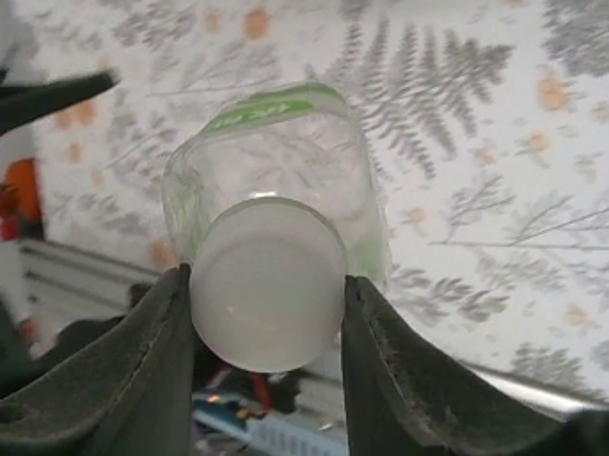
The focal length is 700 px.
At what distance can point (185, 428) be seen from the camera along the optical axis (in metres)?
0.124

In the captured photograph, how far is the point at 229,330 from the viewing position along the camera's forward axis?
147 mm

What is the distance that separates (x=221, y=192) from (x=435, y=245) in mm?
270

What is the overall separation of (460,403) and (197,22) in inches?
18.81

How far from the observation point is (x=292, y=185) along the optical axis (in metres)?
0.181

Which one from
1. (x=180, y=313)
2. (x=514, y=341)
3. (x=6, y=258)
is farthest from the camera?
(x=6, y=258)

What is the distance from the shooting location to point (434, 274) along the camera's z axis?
0.436 metres

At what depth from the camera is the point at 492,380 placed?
1.410ft

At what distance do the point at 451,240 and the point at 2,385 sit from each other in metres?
0.267

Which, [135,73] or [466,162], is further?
[135,73]

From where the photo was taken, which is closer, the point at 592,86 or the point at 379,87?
the point at 592,86

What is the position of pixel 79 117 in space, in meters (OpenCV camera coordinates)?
(-0.213, -0.104, 0.650)

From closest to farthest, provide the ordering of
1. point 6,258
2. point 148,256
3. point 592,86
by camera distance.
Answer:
point 592,86
point 148,256
point 6,258

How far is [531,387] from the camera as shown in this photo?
41.3cm

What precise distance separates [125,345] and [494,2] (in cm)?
32.4

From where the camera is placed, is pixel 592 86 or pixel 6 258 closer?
pixel 592 86

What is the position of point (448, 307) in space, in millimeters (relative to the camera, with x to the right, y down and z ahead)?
(88, 49, 436)

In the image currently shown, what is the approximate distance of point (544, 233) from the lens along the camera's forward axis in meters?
0.383

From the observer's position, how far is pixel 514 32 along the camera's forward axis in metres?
0.365

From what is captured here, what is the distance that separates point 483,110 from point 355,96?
8.7 cm

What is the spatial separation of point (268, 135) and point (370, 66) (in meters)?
0.261

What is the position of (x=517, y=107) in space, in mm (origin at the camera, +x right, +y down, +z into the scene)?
(114, -65, 374)

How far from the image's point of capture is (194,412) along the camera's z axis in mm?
645
